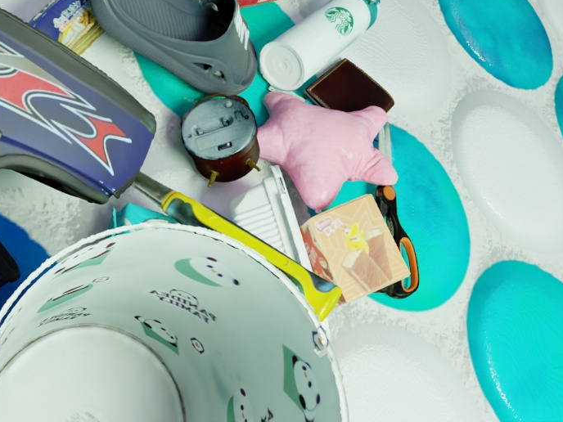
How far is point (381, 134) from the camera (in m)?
0.95
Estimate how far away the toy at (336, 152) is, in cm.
86.6
